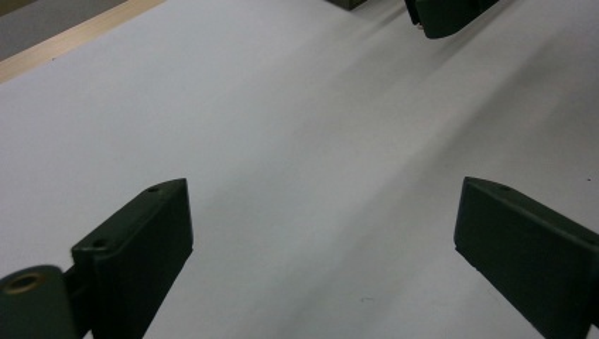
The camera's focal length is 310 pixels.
what is distance of the point at (245, 100) to the camera
Use a full sentence. -> The point at (245, 100) has a depth from the camera of 10 inches.
Which has more distance from the camera: the point at (482, 69) or the point at (513, 198)? Use a full sentence. -> Of the point at (513, 198) and the point at (482, 69), the one sitting further away is the point at (482, 69).
If I drew a straight line from the point at (513, 198) to the point at (448, 297), how long would it be? Reply in plain English. -> Straight-line distance, the point at (513, 198) to the point at (448, 297): 4 inches.
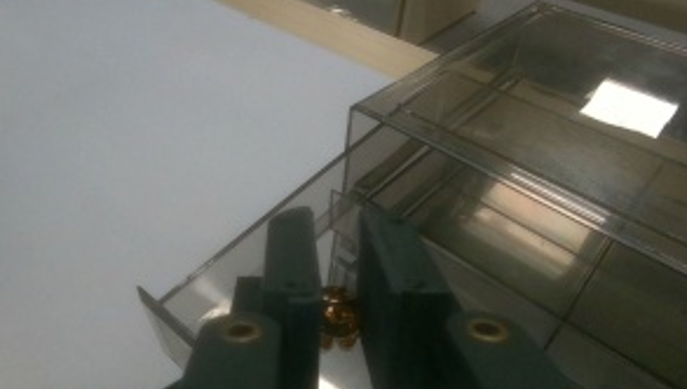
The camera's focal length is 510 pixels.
what is distance of the point at (338, 5) to the camera
Use a full sentence. -> The point at (338, 5) has a depth from the camera of 79 inches.
Which has more distance from the camera: the point at (8, 273) or the point at (57, 52)? Use a full sentence. -> Of the point at (57, 52) and the point at (8, 273), the one sitting further away is the point at (57, 52).
If I drew a straight line from the point at (338, 5) to the point at (31, 376), how long would it be? Reply in plain English. -> Straight-line distance, the point at (338, 5) to the point at (31, 376): 79 inches.
